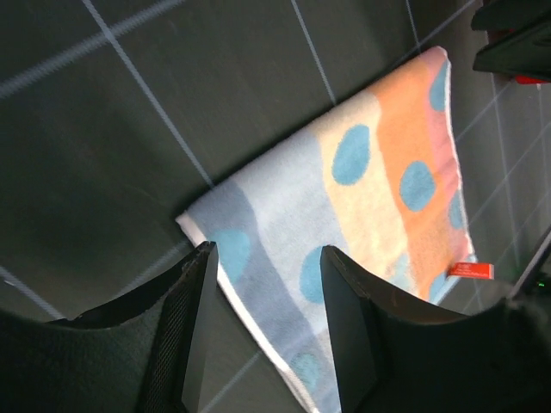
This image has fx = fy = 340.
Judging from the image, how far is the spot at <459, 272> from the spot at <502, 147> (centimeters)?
I get 16.6 cm.
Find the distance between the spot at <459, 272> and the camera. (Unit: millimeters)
Maybe 361 mm.
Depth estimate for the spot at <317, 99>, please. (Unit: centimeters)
The spot at <317, 99> sits about 23.3 cm away.
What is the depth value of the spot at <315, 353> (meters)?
Somewhere near 0.270 m.
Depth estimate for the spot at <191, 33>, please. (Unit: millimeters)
It's 178 mm away.
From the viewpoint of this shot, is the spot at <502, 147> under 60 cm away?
Yes
